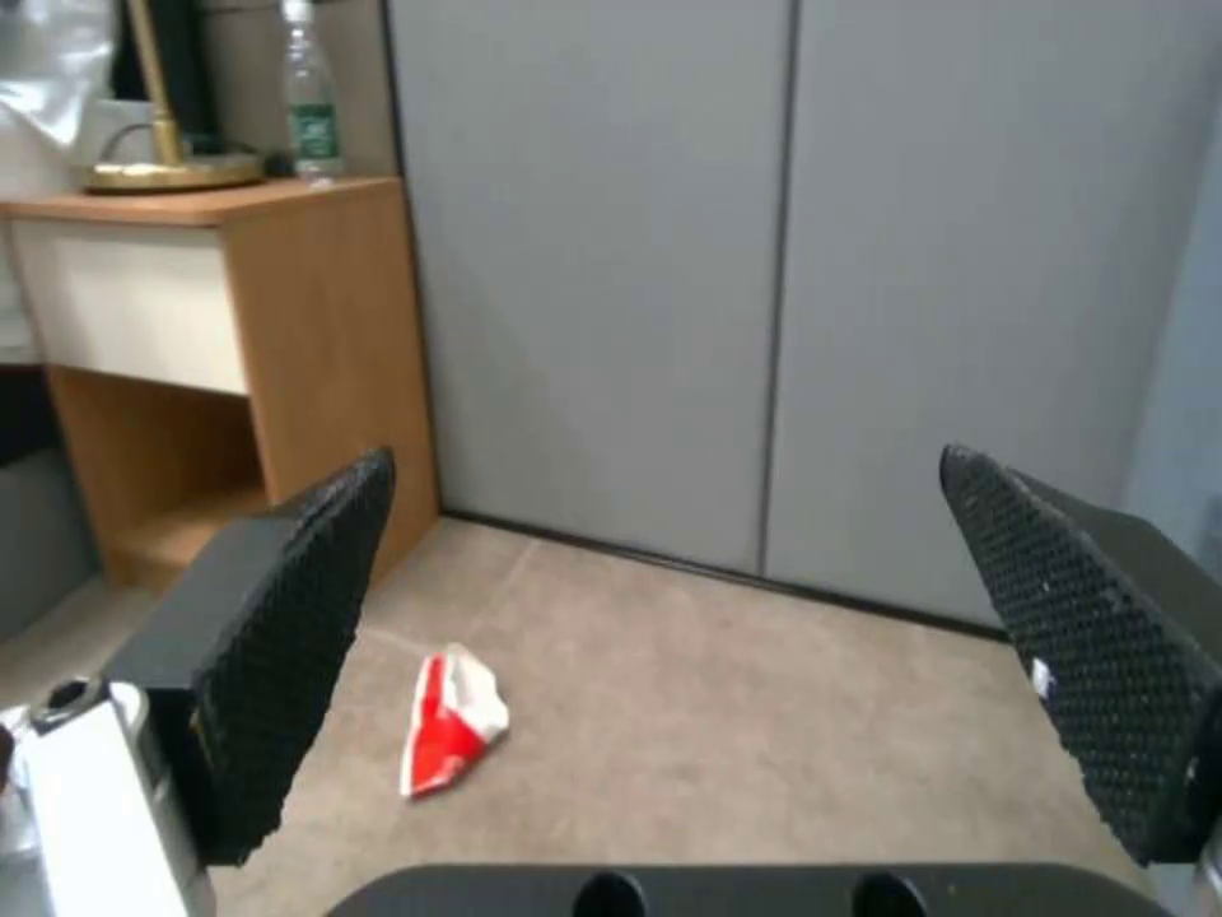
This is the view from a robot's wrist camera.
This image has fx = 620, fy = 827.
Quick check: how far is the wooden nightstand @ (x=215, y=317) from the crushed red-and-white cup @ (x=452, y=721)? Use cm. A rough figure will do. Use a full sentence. The distance separating the wooden nightstand @ (x=215, y=317) and the crushed red-and-white cup @ (x=452, y=721) is roughly 45 cm.
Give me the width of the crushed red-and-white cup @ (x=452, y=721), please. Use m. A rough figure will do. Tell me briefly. For the crushed red-and-white cup @ (x=452, y=721), the width is 0.11 m.
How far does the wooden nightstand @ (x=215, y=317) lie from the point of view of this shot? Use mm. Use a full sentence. The distance between the lens and the wooden nightstand @ (x=215, y=317) is 721 mm.
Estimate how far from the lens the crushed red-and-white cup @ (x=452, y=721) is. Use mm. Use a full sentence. In this image, the depth of the crushed red-and-white cup @ (x=452, y=721) is roughly 701 mm.
